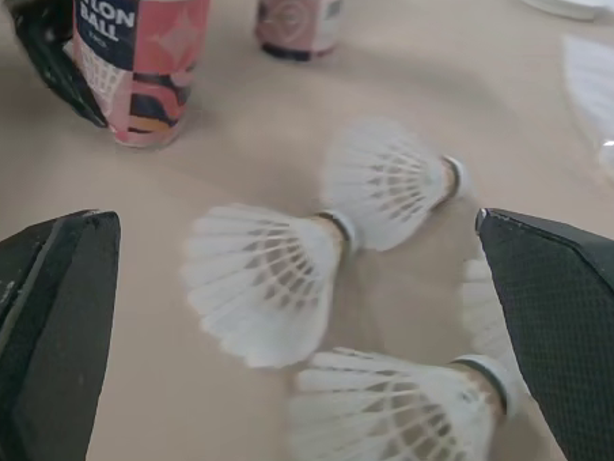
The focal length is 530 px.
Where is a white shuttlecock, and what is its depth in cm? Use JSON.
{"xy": [386, 430], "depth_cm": 16.9}
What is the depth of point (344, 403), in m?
0.179
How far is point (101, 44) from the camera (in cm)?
25.9
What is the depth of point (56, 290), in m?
0.066
